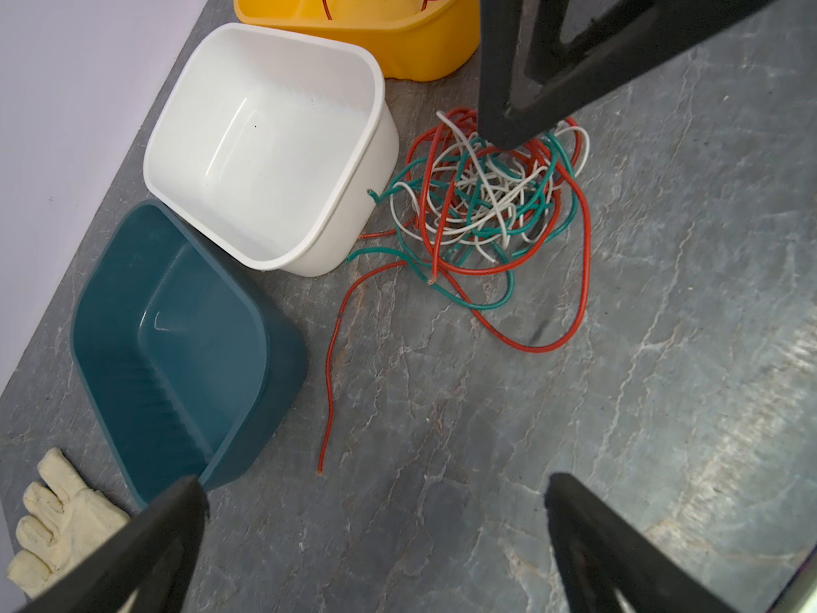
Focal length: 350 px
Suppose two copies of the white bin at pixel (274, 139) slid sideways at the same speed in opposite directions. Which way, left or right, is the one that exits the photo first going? Left.
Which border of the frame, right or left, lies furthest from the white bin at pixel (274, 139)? Right.
